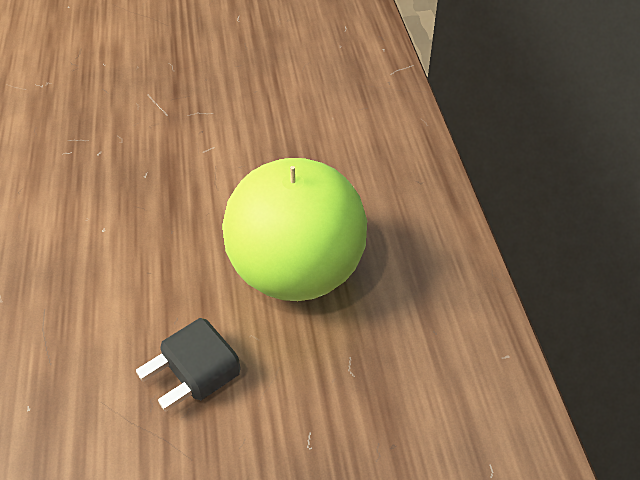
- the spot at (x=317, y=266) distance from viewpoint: 38 centimeters
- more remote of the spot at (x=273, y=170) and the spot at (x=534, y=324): the spot at (x=534, y=324)
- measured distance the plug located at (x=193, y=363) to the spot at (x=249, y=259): 6 centimeters
